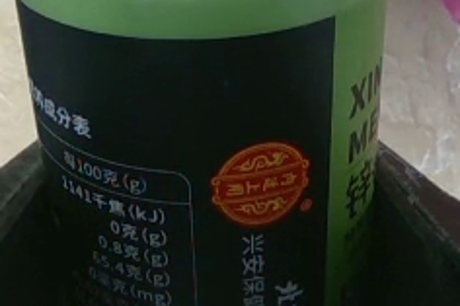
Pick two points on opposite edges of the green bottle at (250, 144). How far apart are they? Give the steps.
Real size ~ 4.5 cm
Edges: (41, 144), (377, 144)
Apparent size = 377 - 41 = 336 px
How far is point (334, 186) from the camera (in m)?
0.099
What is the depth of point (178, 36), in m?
0.083
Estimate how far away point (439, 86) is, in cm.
19.0
